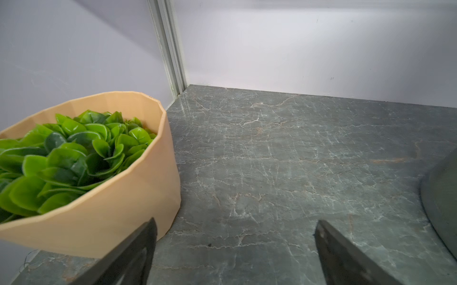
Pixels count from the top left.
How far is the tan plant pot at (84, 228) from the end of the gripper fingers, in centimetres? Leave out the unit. 9.1
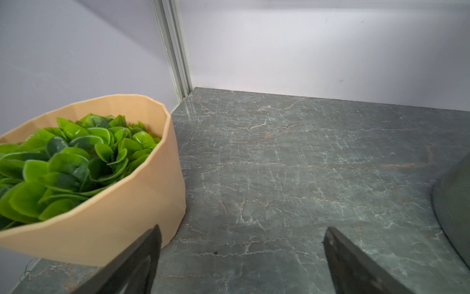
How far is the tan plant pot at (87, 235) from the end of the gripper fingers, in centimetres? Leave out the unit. 9.1
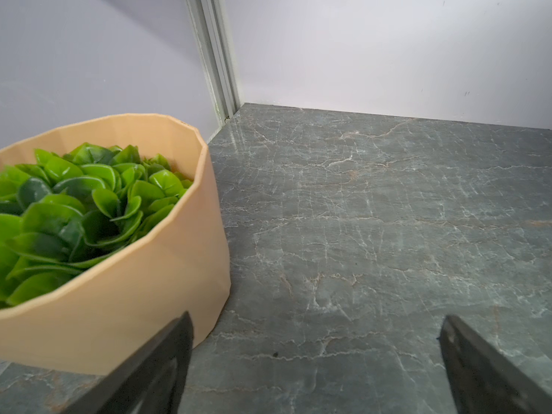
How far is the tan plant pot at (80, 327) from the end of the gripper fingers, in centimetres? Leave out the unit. 9.1
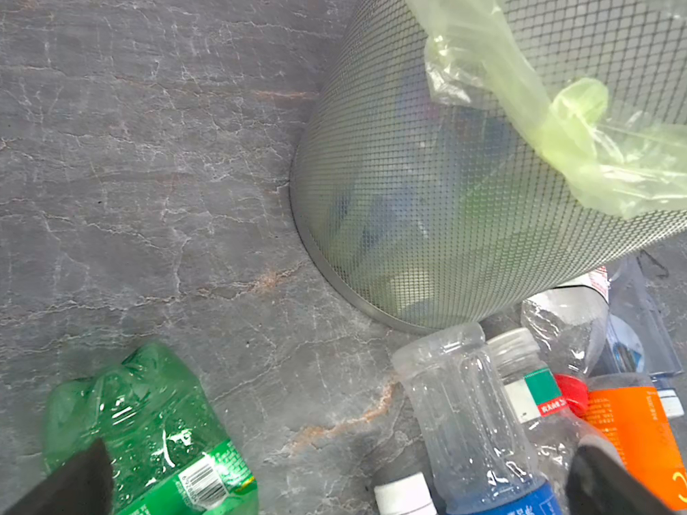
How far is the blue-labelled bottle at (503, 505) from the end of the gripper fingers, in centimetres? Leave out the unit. 22.0
